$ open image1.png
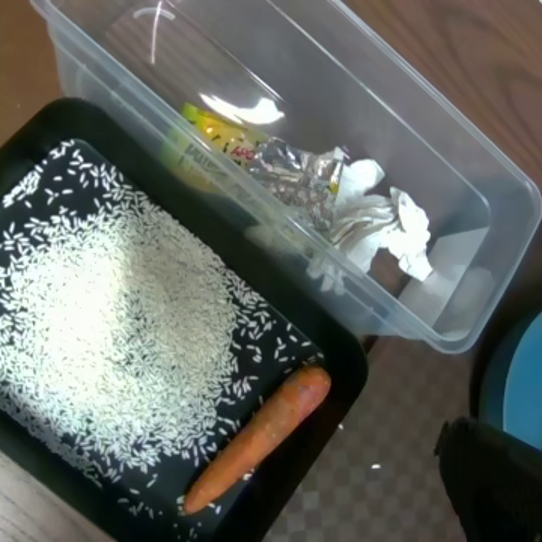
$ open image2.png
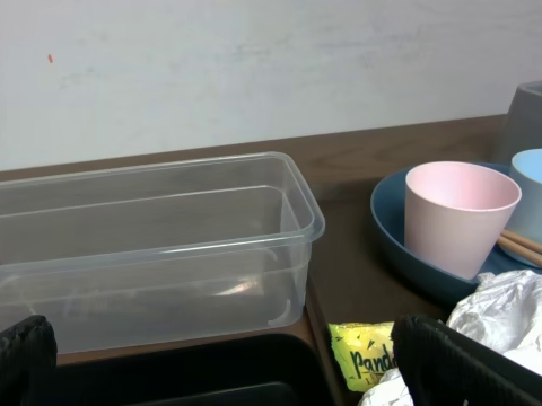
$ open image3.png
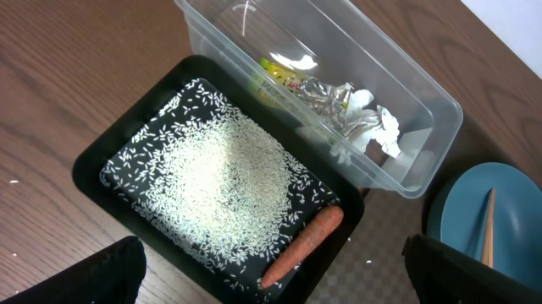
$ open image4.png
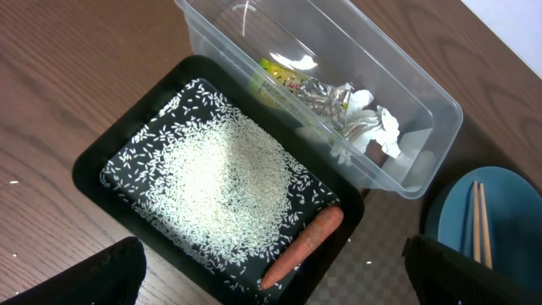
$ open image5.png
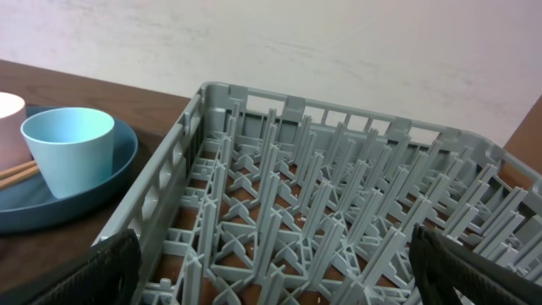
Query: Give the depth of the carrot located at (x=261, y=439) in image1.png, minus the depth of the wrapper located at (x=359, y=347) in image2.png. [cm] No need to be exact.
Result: 6 cm
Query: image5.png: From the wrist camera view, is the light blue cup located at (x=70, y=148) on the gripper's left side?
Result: Yes
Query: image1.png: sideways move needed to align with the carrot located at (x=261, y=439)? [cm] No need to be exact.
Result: 4 cm to the right
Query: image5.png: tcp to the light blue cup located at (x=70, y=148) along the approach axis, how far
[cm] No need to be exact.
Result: 15 cm
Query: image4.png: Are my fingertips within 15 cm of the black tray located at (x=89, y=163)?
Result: No
